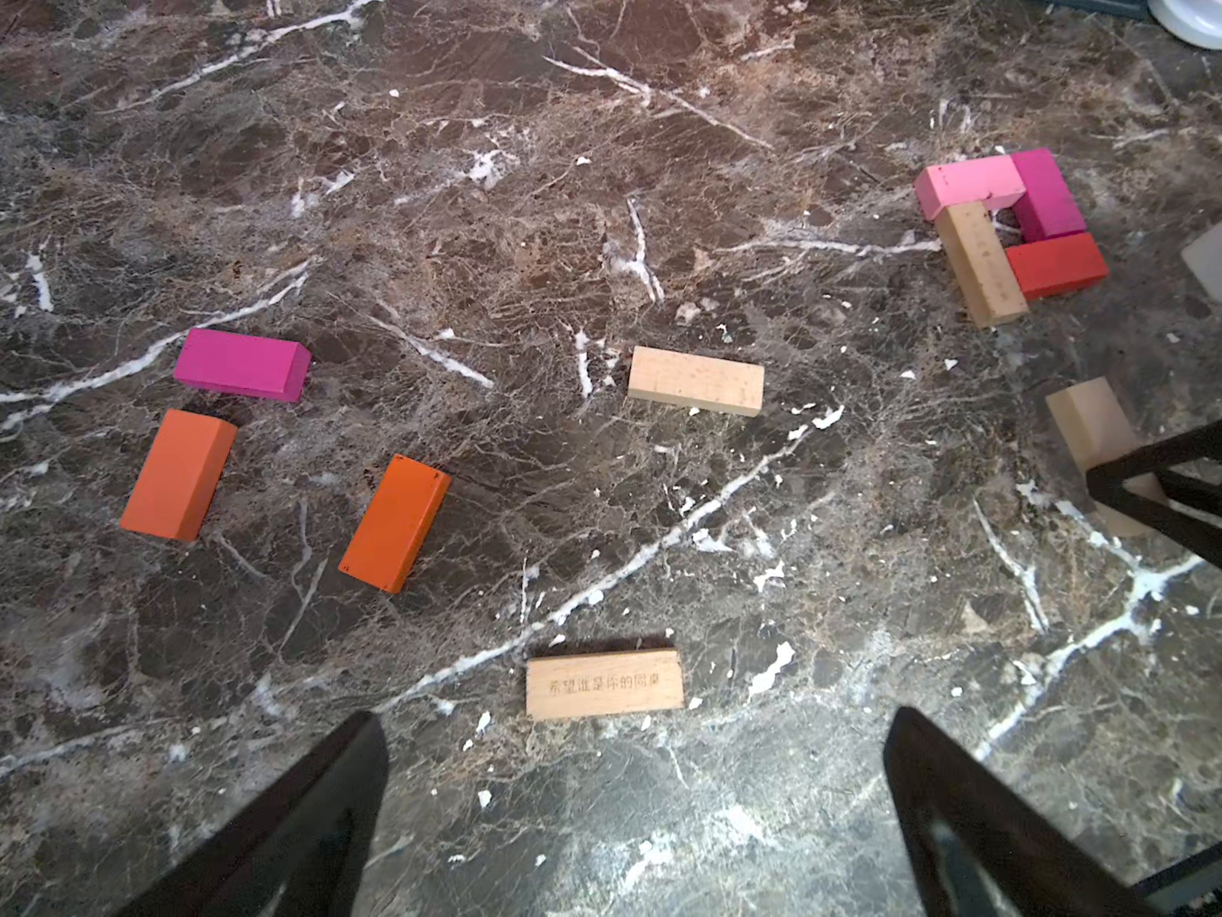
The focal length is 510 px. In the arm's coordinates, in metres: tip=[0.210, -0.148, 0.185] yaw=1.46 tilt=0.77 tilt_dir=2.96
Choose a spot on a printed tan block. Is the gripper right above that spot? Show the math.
Printed tan block: pixel (602, 685)
Spot straight below the gripper: (609, 663)
Gap right in the picture ≈ -0.003 m
Gap up in the picture ≈ -0.009 m
Picture right, in the arm's axes = (cos(yaw), sin(yaw)) = (cos(1.46), sin(1.46)) = (0.111, 0.994)
Picture up, in the arm's axes = (-sin(yaw), cos(yaw)) = (-0.994, 0.111)
Move = gap right × picture right + gap up × picture up = -0.003 × (0.111, 0.994) + (-0.009) × (-0.994, 0.111) = (0.009, -0.004) m
New position = tip + move = (0.210, -0.148) + (0.009, -0.004) = (0.219, -0.152) m
Length of the move = √(0.009² + (-0.004)²) = 0.010 m
Lined up (within 0.02 m)? 0.010 < 0.02, so yes
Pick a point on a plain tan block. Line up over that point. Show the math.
Plain tan block: pixel (694, 380)
Spot straight below the gripper: (609, 663)
Gap right in the picture ≈ 0.047 m
Gap up in the picture ≈ 0.138 m
Picture right, in the arm's axes = (cos(yaw), sin(yaw)) = (cos(1.46), sin(1.46)) = (0.111, 0.994)
Picture up, in the arm's axes = (-sin(yaw), cos(yaw)) = (-0.994, 0.111)
Move = gap right × picture right + gap up × picture up = 0.047 × (0.111, 0.994) + 0.138 × (-0.994, 0.111) = (-0.132, 0.062) m
New position = tip + move = (0.210, -0.148) + (-0.132, 0.062) = (0.078, -0.086) m
Length of the move = √((-0.132)² + 0.062²) = 0.146 m
Lined up before the move (within 0.02 m)? 0.146 ≥ 0.02, so no
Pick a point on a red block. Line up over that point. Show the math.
Red block: pixel (1057, 265)
Spot straight below the gripper: (609, 663)
Gap right in the picture ≈ 0.275 m
Gap up in the picture ≈ 0.212 m
Picture right, in the arm's axes = (cos(yaw), sin(yaw)) = (cos(1.46), sin(1.46)) = (0.111, 0.994)
Picture up, in the arm's axes = (-sin(yaw), cos(yaw)) = (-0.994, 0.111)
Move = gap right × picture right + gap up × picture up = 0.275 × (0.111, 0.994) + 0.212 × (-0.994, 0.111) = (-0.180, 0.297) m
New position = tip + move = (0.210, -0.148) + (-0.180, 0.297) = (0.030, 0.149) m
Length of the move = √((-0.180)² + 0.297²) = 0.347 m
Lined up before the move (within 0.02 m)? 0.347 ≥ 0.02, so no
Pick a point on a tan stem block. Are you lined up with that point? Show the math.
Tan stem block: pixel (981, 261)
Spot straight below the gripper: (609, 663)
Gap right in the picture ≈ 0.227 m
Gap up in the picture ≈ 0.213 m
Picture right, in the arm's axes = (cos(yaw), sin(yaw)) = (cos(1.46), sin(1.46)) = (0.111, 0.994)
Picture up, in the arm's axes = (-sin(yaw), cos(yaw)) = (-0.994, 0.111)
Move = gap right × picture right + gap up × picture up = 0.227 × (0.111, 0.994) + 0.213 × (-0.994, 0.111) = (-0.187, 0.249) m
New position = tip + move = (0.210, -0.148) + (-0.187, 0.249) = (0.023, 0.101) m
Length of the move = √((-0.187)² + 0.249²) = 0.311 m
Lined up (within 0.02 m)? 0.311 ≥ 0.02, so no
